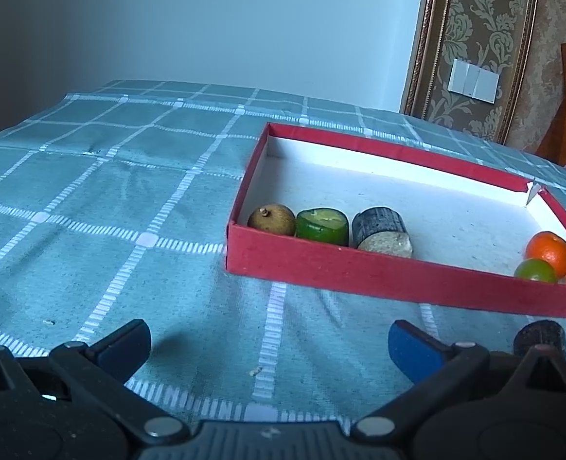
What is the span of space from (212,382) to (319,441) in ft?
0.323

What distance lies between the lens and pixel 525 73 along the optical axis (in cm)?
86.8

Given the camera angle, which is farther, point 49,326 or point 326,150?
point 326,150

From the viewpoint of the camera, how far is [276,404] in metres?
0.139

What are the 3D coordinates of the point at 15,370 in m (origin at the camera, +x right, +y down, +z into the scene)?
(-0.067, 0.035, 0.067)

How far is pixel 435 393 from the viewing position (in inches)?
2.78

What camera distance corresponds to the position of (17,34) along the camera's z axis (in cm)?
59.3

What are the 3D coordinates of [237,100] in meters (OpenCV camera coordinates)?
(-0.070, -0.201, 0.536)

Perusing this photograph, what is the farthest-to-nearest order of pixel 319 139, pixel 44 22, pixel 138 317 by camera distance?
pixel 44 22 > pixel 319 139 > pixel 138 317

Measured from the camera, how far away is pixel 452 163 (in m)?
0.344

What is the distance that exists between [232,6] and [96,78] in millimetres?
356

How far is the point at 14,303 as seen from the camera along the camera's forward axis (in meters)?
0.153

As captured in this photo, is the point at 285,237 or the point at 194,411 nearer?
the point at 194,411

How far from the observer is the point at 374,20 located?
757 millimetres

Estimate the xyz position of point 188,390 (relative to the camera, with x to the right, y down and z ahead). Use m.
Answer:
(-0.039, 0.067, 0.138)

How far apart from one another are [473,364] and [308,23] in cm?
83.9

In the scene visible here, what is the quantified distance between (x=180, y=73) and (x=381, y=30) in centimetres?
49.8

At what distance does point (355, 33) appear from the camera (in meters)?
0.771

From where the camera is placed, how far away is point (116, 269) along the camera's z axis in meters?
0.193

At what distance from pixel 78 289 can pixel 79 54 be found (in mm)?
758

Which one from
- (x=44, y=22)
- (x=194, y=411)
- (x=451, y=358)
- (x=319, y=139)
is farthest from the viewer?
(x=44, y=22)

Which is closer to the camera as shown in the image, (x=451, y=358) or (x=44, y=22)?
(x=451, y=358)

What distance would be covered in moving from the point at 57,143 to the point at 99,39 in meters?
0.519
